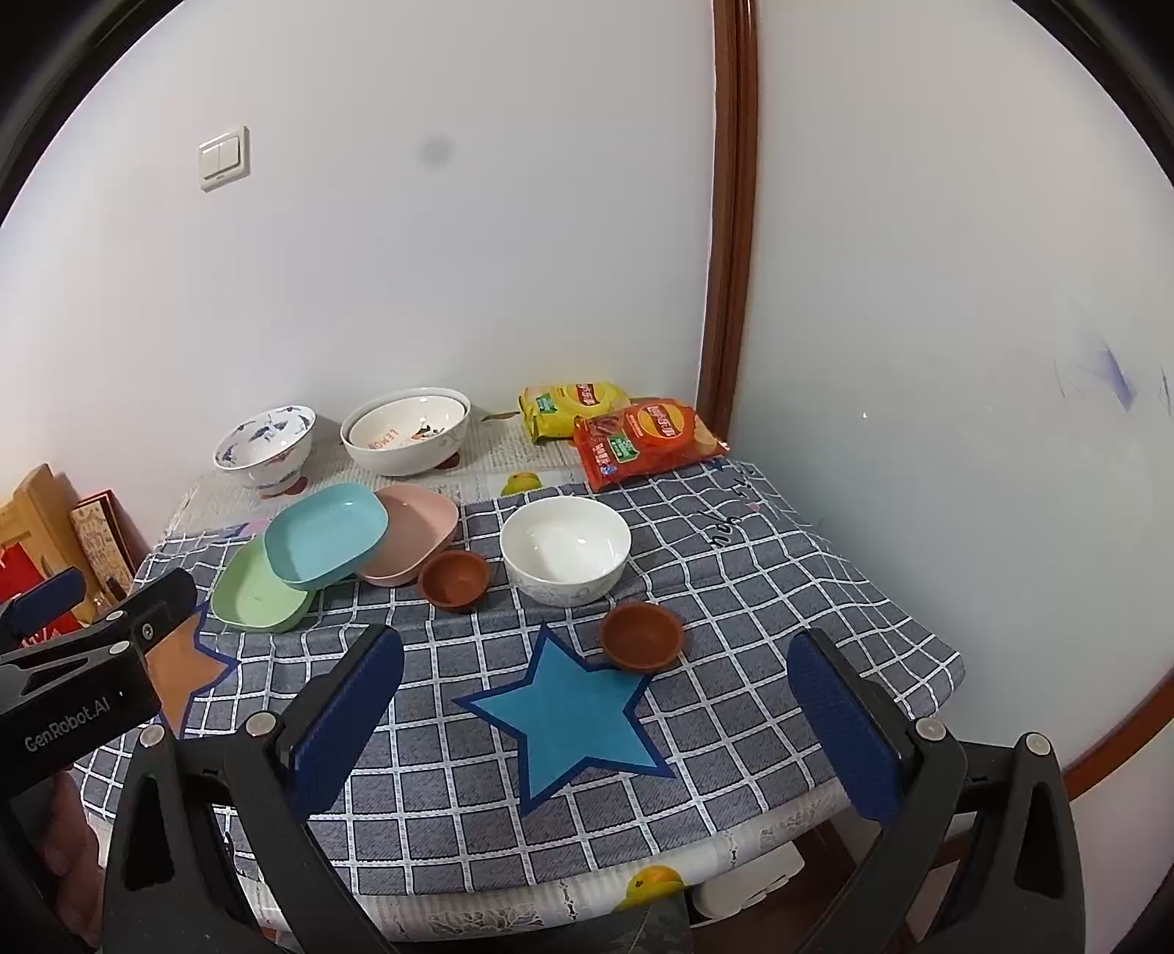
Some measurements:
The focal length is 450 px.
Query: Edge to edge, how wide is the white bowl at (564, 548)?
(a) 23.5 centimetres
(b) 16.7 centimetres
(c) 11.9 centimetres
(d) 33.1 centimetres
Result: c
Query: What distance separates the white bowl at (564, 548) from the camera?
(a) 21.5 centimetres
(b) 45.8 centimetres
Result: b
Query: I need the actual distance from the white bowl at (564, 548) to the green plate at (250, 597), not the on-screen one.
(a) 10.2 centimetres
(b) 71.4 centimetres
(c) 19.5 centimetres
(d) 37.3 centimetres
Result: d
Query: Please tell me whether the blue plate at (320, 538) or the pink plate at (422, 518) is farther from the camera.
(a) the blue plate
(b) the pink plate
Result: b
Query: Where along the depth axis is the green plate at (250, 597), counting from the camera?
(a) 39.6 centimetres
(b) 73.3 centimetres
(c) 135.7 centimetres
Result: a
